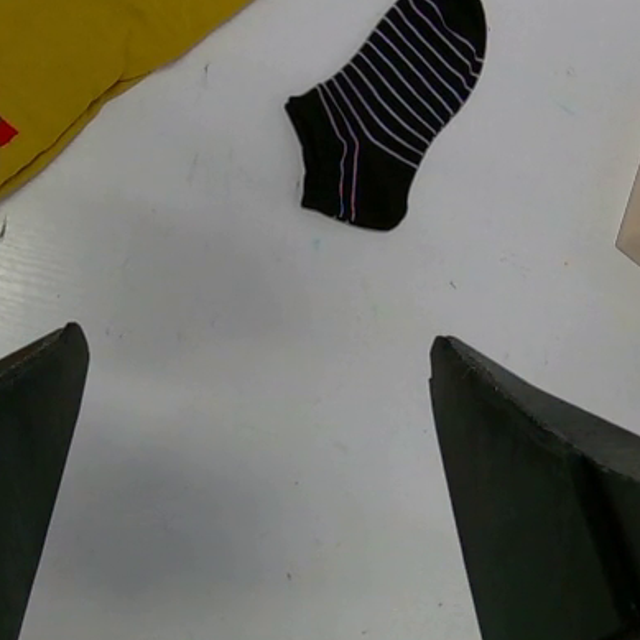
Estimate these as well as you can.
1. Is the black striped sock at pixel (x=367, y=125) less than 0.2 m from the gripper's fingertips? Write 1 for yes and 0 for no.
0
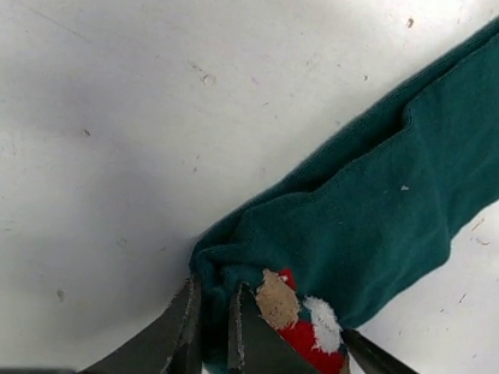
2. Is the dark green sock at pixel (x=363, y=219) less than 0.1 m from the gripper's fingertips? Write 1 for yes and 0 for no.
1
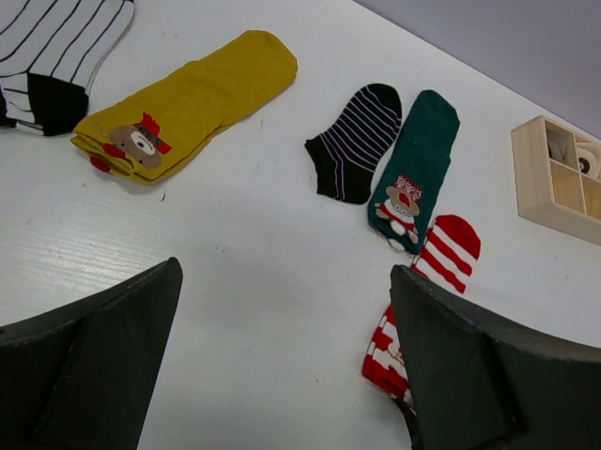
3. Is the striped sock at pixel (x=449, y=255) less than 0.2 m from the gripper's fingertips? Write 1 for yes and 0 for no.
0
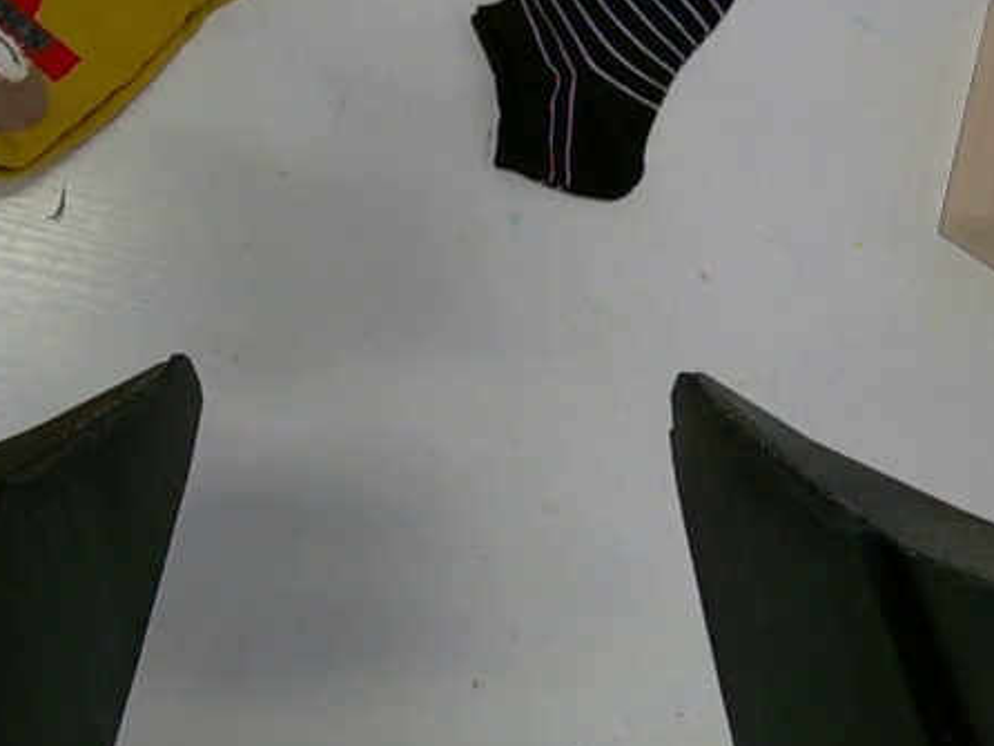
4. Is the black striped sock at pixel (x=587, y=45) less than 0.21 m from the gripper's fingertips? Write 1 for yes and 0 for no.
0
